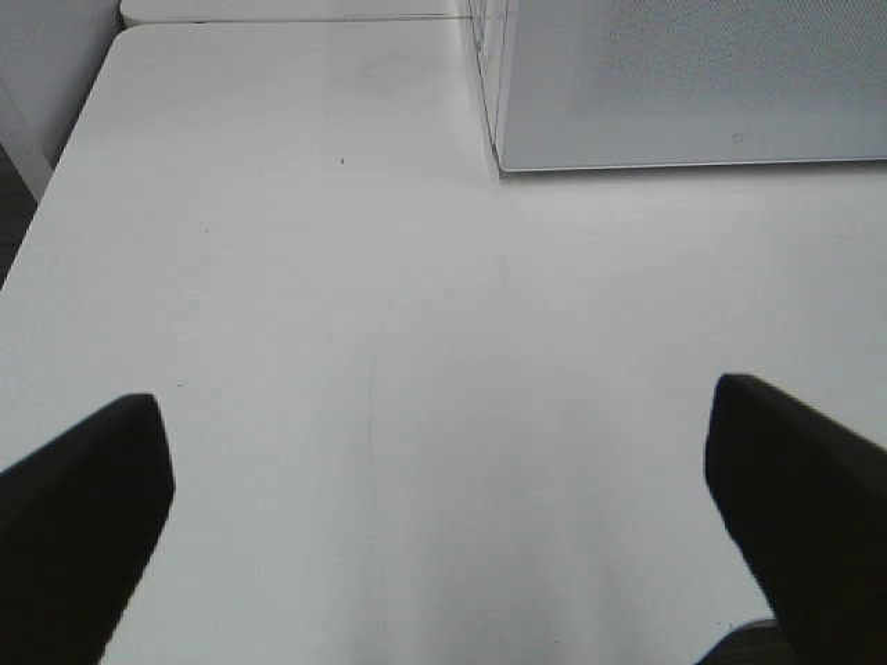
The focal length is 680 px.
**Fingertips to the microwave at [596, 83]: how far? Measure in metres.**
~0.408m.

